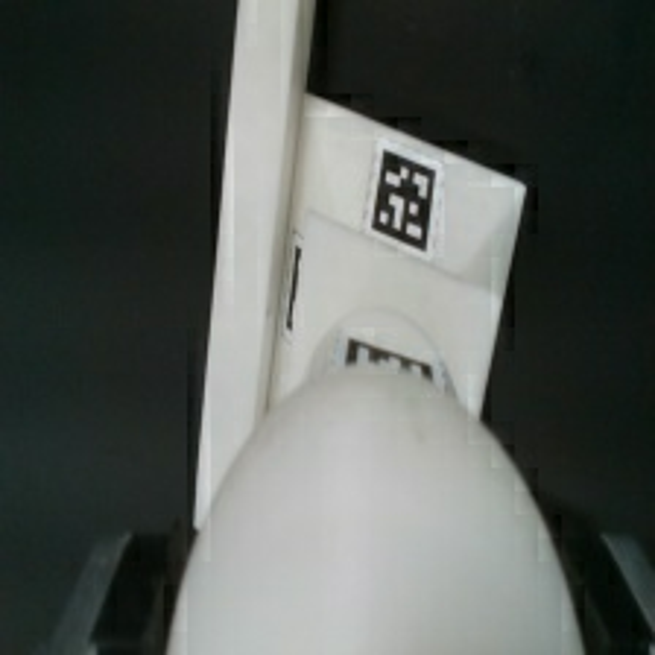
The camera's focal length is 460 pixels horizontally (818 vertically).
Q1. Estimate the distance from the camera to pixel (21,510).
A1. Estimated at 23.5 centimeters.

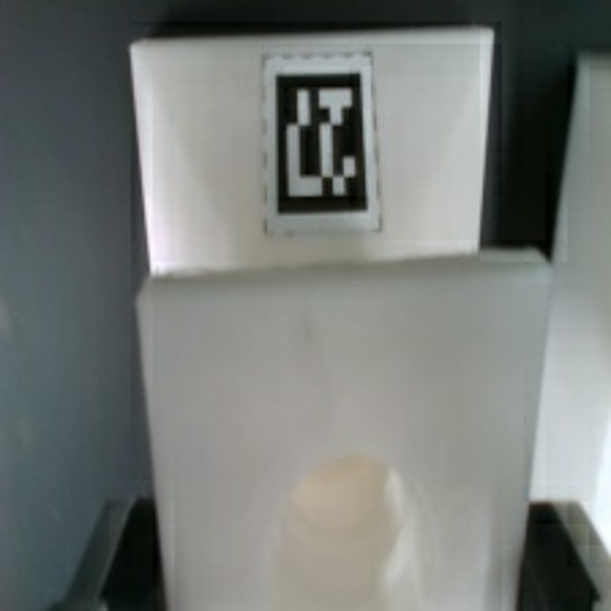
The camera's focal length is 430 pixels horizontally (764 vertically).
Q2. Estimate the distance from the camera to pixel (593,113).
A2. Estimated at 11.6 centimeters.

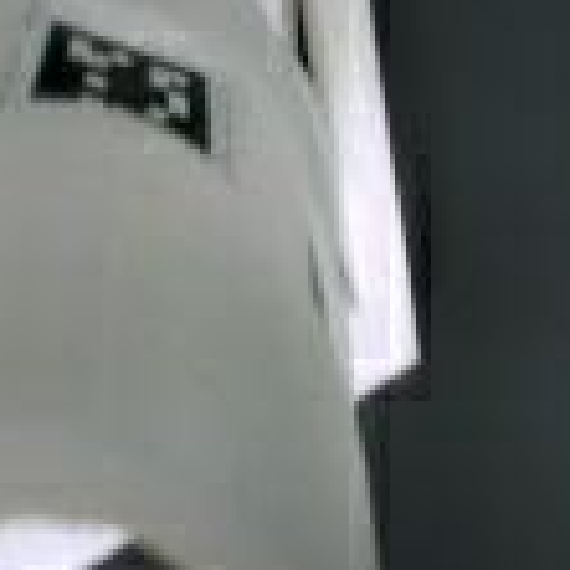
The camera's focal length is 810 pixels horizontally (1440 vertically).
Q3. Estimate the distance from the camera to pixel (392,300).
A3. Estimated at 31.2 centimeters.

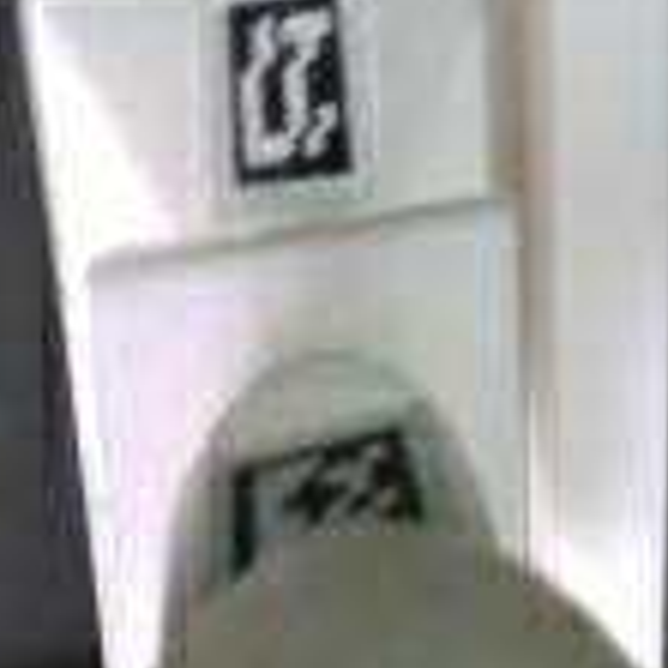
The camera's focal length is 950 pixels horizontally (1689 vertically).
Q4. Estimate the distance from the camera to pixel (604,195).
A4. Estimated at 15.6 centimeters.

